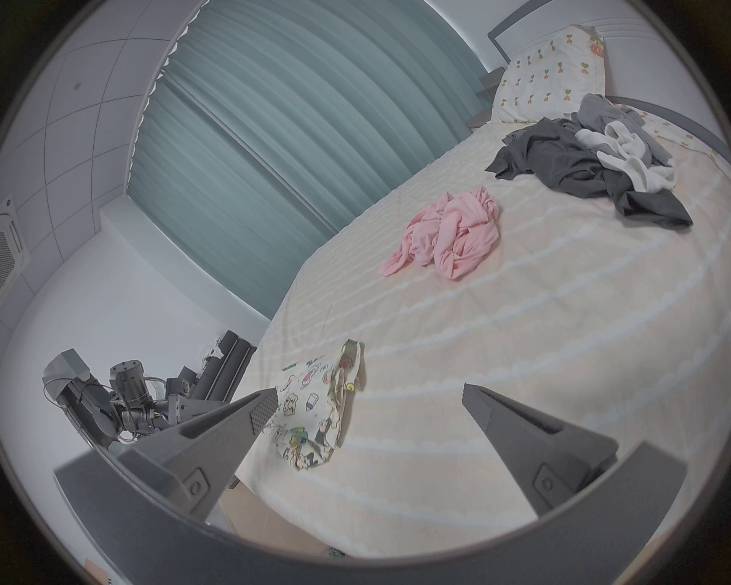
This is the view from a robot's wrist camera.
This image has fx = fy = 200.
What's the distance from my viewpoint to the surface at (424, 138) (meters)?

1.120

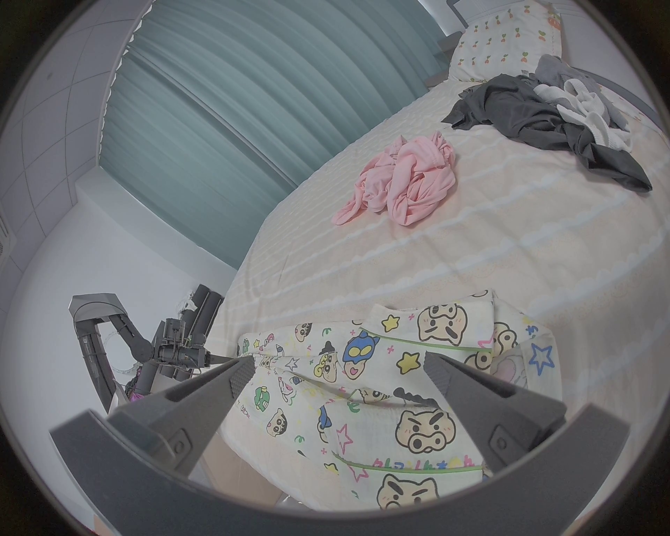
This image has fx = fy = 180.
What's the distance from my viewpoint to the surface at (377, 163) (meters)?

0.357

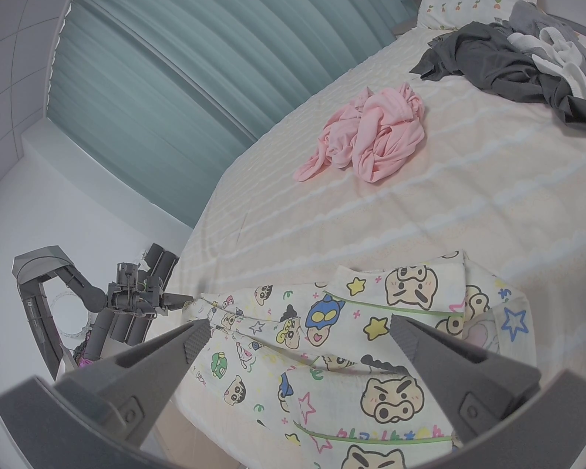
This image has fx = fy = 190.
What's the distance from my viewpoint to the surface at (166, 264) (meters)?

2.051

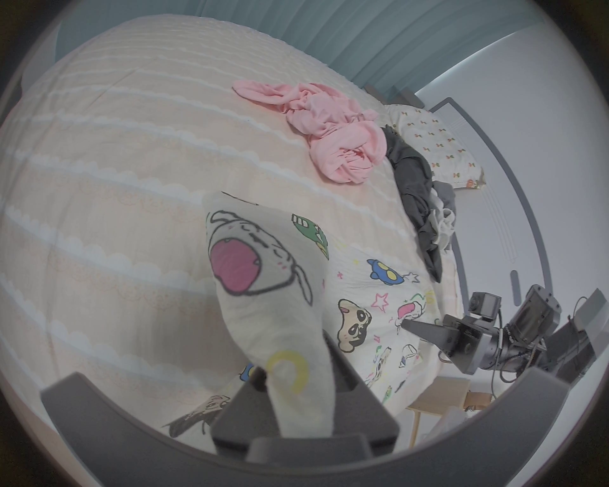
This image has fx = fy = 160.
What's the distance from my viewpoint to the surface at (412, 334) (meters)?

0.167

